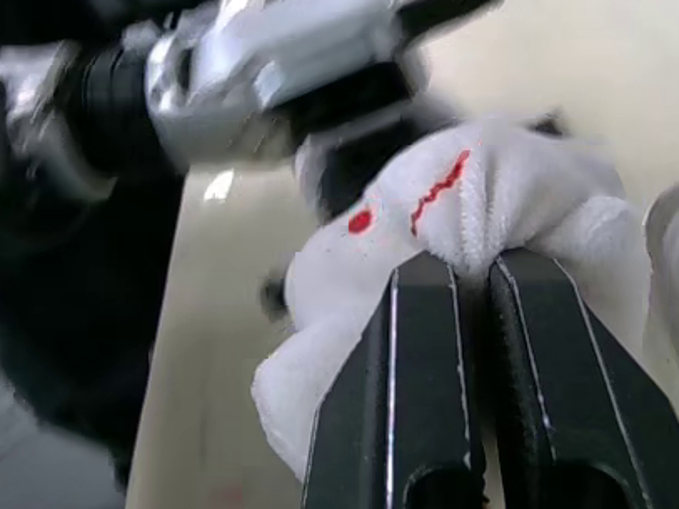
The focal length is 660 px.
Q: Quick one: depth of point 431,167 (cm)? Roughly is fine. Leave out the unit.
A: 10
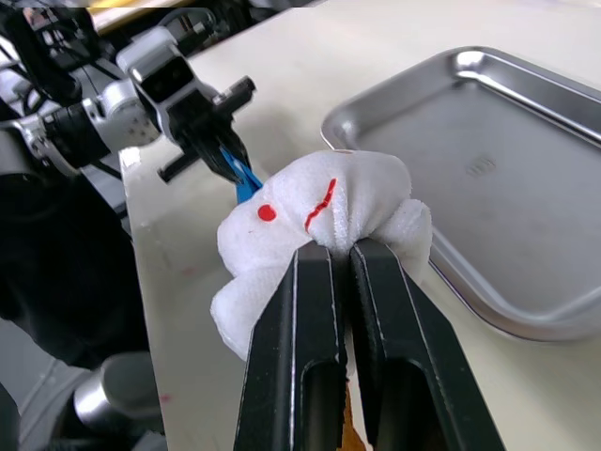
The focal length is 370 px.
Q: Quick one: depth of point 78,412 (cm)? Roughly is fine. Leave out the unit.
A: 40
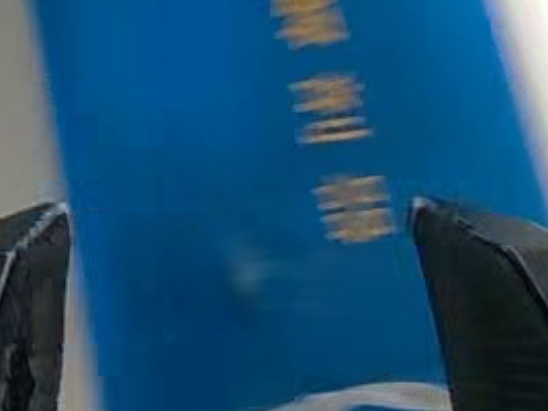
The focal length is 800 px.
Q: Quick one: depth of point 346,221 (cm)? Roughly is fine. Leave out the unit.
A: 11
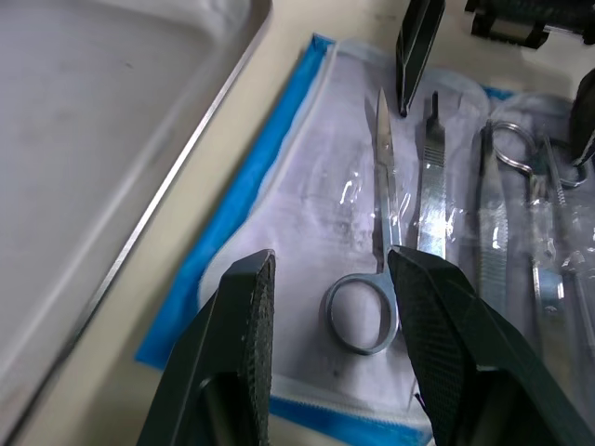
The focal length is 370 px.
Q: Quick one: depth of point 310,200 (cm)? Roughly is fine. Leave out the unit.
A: 14
